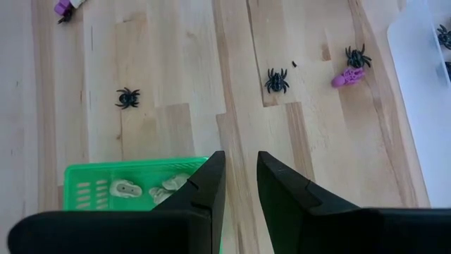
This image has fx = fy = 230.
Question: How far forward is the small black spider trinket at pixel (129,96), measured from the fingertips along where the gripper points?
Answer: 18.3 cm more.

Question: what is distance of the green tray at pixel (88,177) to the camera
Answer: About 24.0 cm.

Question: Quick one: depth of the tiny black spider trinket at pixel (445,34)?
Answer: I'd say 25.3 cm.

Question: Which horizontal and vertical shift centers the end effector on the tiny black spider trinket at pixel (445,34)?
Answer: Shift 23.8 cm right and 6.2 cm up.

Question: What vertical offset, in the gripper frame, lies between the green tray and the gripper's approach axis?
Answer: Target offset 8.0 cm down.

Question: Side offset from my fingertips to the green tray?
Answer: Close to 15.3 cm left.

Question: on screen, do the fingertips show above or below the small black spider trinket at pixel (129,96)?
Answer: In the image, the fingertips are below the small black spider trinket at pixel (129,96).

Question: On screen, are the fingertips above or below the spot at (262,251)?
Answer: In the picture, the fingertips are above the spot at (262,251).

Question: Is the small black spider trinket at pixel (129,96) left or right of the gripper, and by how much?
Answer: Looks like 12.7 cm left.

